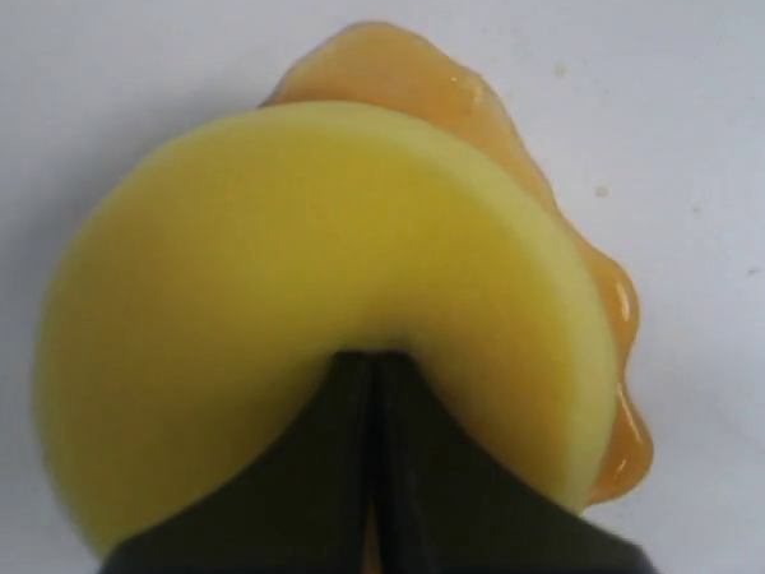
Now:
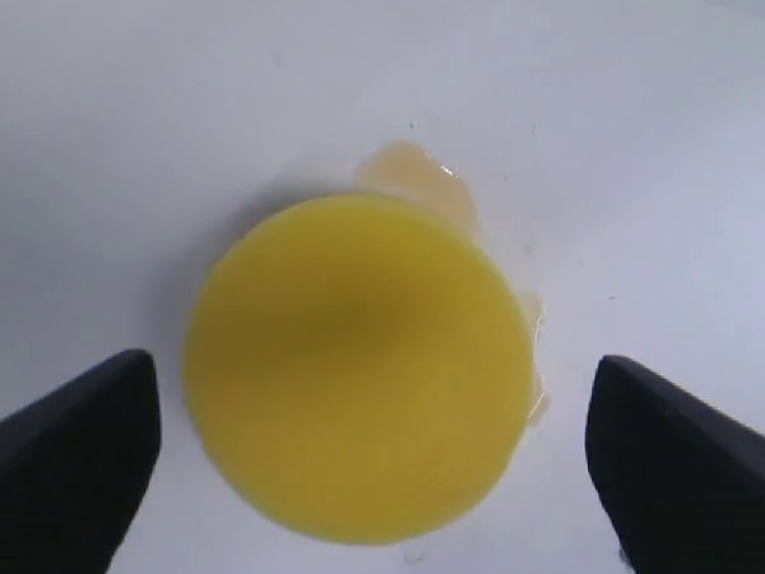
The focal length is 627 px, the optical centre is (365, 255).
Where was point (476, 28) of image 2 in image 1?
out of view
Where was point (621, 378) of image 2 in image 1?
on the gripper
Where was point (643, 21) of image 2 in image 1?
out of view
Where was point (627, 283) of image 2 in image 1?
out of view
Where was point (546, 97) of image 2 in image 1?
out of view
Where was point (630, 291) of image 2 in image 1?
out of view
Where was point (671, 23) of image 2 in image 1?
out of view
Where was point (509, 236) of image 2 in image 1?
[581, 143]
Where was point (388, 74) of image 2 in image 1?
out of view
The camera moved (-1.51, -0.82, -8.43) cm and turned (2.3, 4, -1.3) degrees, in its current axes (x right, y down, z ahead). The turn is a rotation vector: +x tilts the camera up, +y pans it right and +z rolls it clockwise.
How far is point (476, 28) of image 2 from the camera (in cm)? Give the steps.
In image 1: out of view, so can't triangulate
Depth ~ 19.1 cm
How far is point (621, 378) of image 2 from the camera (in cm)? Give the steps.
In image 1: it moves with the camera, so can't triangulate
Depth ~ 10.5 cm
